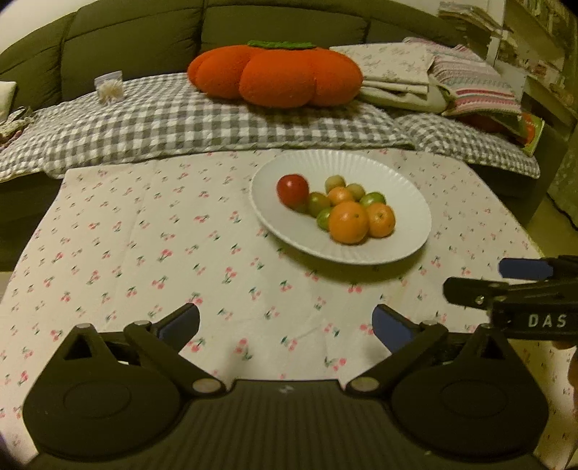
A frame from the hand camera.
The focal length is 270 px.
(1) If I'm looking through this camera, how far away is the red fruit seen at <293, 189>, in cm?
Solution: about 28.9 cm
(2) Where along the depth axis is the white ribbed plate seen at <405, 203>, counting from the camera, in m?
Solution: about 0.312 m
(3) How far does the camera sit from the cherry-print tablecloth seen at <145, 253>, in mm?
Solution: about 265 mm
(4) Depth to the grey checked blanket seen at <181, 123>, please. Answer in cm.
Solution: about 39.9 cm
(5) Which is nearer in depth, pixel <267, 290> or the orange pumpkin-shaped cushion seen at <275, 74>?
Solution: pixel <267, 290>
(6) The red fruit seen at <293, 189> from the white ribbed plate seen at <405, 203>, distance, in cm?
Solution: about 14.4 cm
